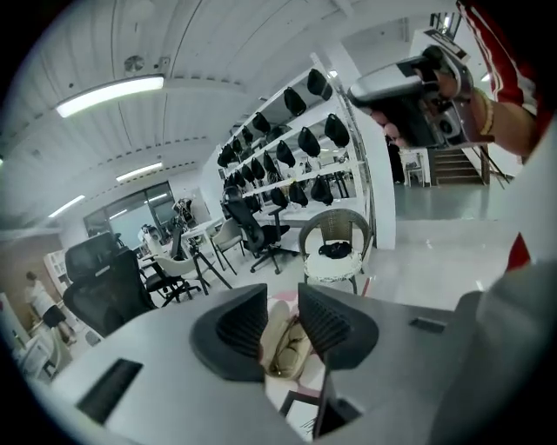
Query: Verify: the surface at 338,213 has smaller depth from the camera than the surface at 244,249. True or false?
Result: True
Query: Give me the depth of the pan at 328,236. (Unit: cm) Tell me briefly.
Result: The camera can't see the pan from here.
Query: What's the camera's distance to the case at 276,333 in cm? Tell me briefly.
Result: It's 24.3 cm away.
